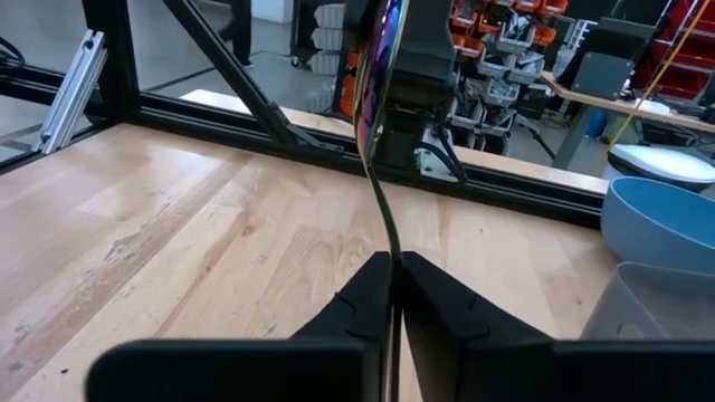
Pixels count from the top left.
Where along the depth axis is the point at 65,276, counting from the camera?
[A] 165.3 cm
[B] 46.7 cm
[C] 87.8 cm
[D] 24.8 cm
D
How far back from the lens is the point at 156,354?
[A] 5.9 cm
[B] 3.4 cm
B
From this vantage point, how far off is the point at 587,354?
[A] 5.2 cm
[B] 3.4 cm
B
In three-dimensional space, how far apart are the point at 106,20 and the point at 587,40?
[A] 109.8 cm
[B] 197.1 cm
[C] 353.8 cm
B
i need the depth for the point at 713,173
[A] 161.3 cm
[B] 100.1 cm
A
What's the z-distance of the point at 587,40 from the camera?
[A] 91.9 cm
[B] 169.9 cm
B
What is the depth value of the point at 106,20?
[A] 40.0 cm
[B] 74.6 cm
A
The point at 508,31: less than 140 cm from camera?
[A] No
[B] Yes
A
